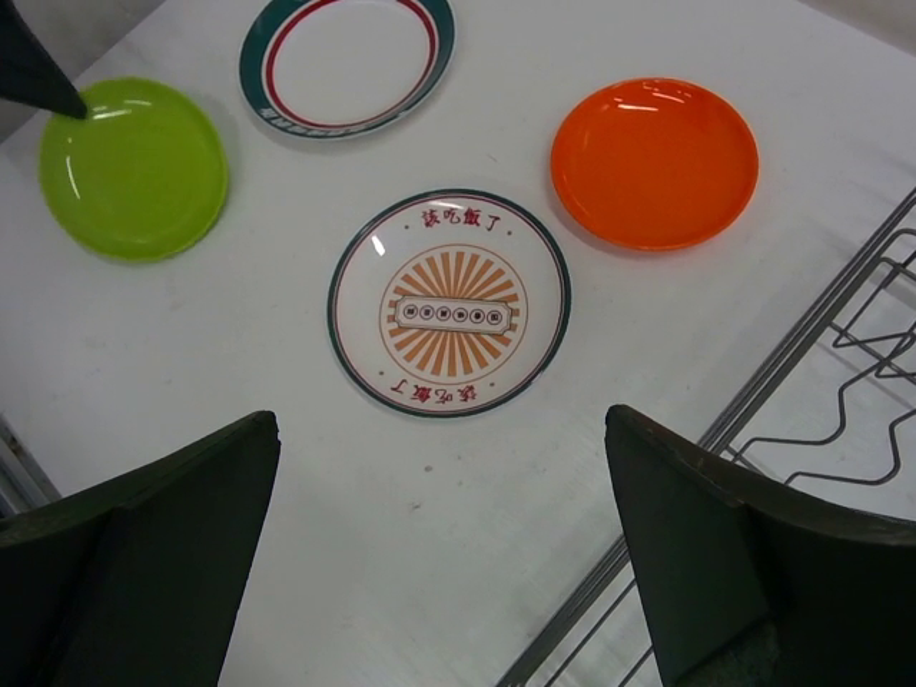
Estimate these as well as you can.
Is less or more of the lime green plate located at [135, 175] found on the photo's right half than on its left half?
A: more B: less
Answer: B
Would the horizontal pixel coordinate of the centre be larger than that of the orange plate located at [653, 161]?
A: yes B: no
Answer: B
